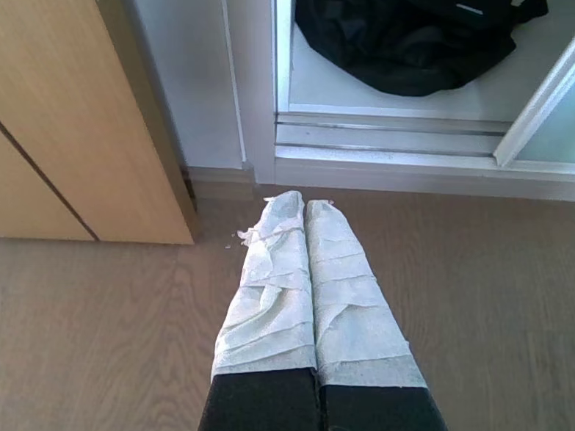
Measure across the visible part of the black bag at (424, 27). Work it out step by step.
Physical size ~ 35.3 cm
Edges: (299, 27), (512, 27)
Size in pixels = 512 - 299 = 213 px
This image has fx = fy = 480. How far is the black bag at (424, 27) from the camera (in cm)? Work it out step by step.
Distance from the camera = focal length * physical size / size in pixels = 480 * 35.3 / 213 = 79.5 cm
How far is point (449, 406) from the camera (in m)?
0.67
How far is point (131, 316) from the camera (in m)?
0.73
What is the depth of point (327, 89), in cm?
81.6
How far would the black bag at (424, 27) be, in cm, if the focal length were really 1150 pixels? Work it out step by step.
Distance from the camera = focal length * physical size / size in pixels = 1150 * 35.3 / 213 = 190.6 cm
